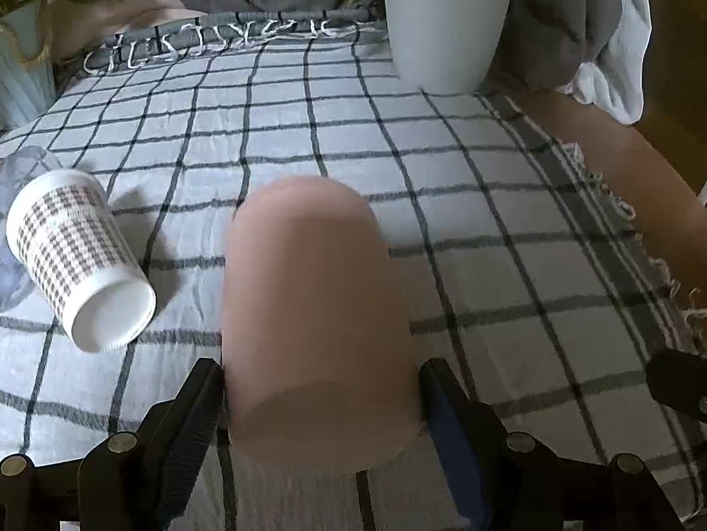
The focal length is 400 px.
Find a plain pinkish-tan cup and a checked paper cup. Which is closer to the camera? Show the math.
Plain pinkish-tan cup: pixel (316, 337), depth ≈ 10.6 cm
Checked paper cup: pixel (60, 229), depth ≈ 17.4 cm
Depths: 10.6 < 17.4
Closer to the camera: plain pinkish-tan cup
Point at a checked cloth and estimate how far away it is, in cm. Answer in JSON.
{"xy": [527, 278], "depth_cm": 21.8}
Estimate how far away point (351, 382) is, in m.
0.100
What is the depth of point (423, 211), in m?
0.259
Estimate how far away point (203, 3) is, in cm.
48.5
